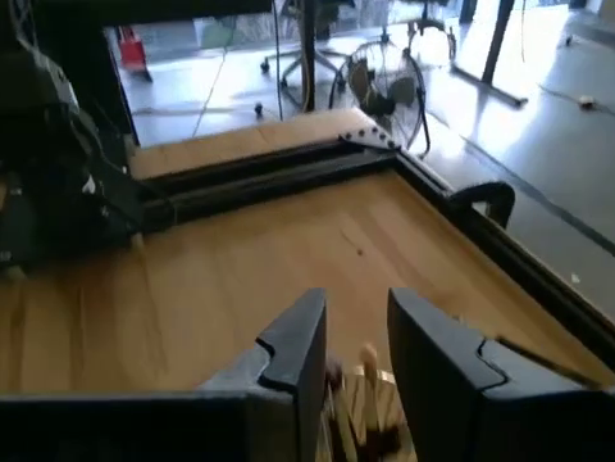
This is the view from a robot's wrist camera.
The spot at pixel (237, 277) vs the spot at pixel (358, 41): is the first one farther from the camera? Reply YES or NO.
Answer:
NO
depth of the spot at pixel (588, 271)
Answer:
155.9 cm
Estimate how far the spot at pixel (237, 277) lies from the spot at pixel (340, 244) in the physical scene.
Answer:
10.6 cm
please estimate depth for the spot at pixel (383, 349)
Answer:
32.3 cm
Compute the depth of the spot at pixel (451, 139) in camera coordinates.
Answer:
236.2 cm
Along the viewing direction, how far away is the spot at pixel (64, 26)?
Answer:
69.1 cm
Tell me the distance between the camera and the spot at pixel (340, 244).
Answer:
41.8 cm
